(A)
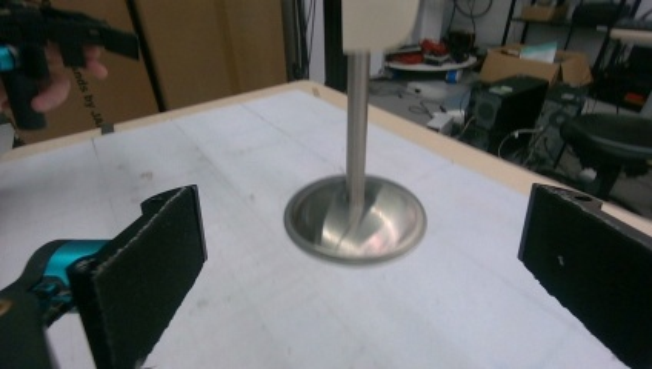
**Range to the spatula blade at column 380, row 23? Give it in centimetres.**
roughly 22.7 centimetres

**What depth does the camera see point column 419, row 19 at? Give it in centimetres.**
roughly 286.9 centimetres

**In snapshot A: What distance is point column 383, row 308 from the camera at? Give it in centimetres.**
roughly 25.6 centimetres

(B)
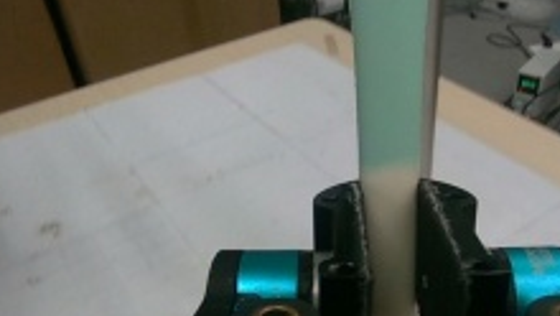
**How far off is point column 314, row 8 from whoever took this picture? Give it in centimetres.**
roughly 214.7 centimetres

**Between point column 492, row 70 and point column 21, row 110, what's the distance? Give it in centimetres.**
roughly 176.5 centimetres

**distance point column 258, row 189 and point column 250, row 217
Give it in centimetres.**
roughly 3.5 centimetres

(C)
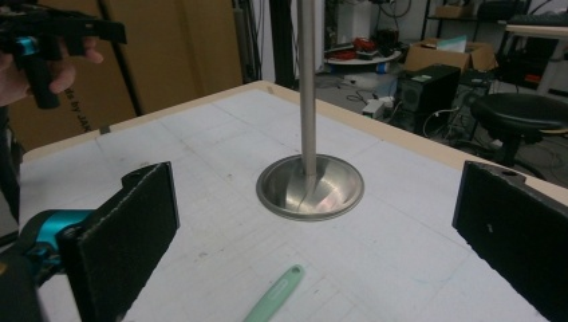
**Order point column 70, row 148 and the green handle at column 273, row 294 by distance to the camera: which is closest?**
the green handle at column 273, row 294

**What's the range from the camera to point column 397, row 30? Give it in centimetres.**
roughly 329.6 centimetres

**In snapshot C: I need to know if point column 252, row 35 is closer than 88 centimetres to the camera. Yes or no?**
no

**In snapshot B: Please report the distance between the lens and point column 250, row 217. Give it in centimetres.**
roughly 42.3 centimetres

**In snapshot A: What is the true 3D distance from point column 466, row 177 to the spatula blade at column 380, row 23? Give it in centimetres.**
roughly 24.7 centimetres

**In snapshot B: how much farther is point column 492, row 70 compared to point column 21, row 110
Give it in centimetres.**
roughly 137.4 centimetres

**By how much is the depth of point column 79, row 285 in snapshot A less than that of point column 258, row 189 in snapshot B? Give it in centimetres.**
39.8 centimetres

